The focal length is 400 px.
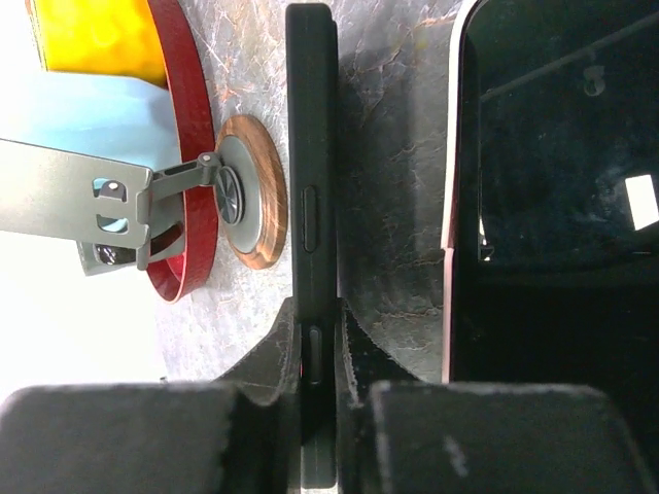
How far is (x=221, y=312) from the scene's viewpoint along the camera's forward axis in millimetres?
343

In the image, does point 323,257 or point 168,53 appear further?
point 168,53

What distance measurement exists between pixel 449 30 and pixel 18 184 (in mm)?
199

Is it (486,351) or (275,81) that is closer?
(486,351)

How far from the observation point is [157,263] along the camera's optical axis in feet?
1.529

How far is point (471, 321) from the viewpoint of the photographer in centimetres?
11.4

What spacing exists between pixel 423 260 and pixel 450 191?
35 mm

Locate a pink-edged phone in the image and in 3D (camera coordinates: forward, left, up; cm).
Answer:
(556, 206), at (8.9, -5.1, 0.9)

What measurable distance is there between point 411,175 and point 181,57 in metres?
0.209

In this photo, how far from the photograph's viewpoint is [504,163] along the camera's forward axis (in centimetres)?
9.8

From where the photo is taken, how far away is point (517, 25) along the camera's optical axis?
0.089 meters

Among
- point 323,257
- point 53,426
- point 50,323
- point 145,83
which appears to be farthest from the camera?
point 50,323

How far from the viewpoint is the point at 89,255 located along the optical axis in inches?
12.25

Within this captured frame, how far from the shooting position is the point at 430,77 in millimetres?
124

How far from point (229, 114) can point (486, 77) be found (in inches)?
7.57

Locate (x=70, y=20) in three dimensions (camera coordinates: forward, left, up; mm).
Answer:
(269, 174, 154)

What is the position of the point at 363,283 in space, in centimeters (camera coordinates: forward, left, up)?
(17.0, -1.5, -1.5)

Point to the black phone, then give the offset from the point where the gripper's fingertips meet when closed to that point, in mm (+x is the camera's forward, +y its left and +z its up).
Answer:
(312, 206), offset (-44, 2, 32)

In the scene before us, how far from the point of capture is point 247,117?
0.740ft
